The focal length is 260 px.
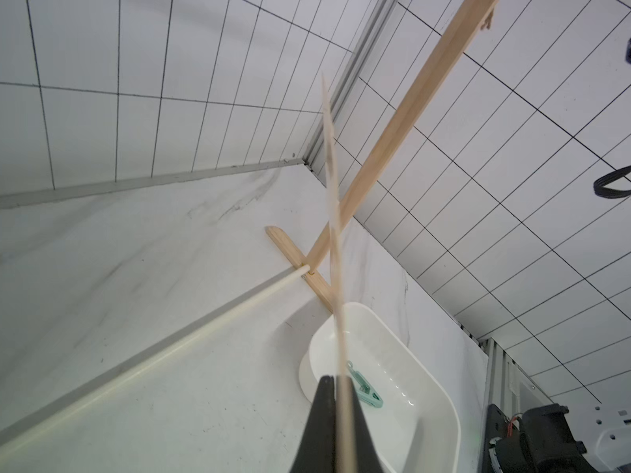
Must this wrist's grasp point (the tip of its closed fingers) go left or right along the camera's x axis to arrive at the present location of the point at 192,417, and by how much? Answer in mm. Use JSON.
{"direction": "left", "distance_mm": 139}

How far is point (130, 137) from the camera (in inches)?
16.63

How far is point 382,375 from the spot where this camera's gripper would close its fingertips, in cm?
40.1

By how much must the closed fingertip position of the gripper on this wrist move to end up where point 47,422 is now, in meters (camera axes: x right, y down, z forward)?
(-0.239, 0.101, 0.148)

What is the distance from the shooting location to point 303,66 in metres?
0.564

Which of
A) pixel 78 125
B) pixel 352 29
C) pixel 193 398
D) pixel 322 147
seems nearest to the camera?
pixel 193 398

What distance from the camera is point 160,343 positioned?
1.074ft

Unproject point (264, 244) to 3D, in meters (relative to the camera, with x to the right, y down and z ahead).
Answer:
(-0.095, 0.015, 0.511)

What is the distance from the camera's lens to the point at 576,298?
53.3 cm

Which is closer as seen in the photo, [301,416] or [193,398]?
[301,416]

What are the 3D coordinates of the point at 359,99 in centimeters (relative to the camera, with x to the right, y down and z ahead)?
(11.7, -34.1, 69.9)

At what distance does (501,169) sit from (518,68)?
17.9 centimetres

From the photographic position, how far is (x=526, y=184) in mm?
533

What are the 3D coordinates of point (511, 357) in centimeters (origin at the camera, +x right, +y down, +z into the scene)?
(49.8, 28.8, 64.9)

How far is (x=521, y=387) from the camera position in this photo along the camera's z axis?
0.598 meters

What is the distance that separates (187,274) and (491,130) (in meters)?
0.635

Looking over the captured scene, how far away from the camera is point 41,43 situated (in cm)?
29.9

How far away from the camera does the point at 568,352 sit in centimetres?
57.0

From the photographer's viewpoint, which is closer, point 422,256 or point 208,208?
point 208,208

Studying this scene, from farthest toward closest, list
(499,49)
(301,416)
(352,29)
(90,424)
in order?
(352,29) > (499,49) > (90,424) > (301,416)

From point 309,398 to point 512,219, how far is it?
546 mm

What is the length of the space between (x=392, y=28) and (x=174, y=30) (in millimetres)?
476

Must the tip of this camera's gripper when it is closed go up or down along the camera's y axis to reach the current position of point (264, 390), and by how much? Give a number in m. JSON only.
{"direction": "down", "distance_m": 0.137}

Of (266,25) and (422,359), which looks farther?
(422,359)

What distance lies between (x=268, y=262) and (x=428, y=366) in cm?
36.1

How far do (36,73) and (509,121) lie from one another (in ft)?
2.422

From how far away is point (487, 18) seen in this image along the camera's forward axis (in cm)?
25.8
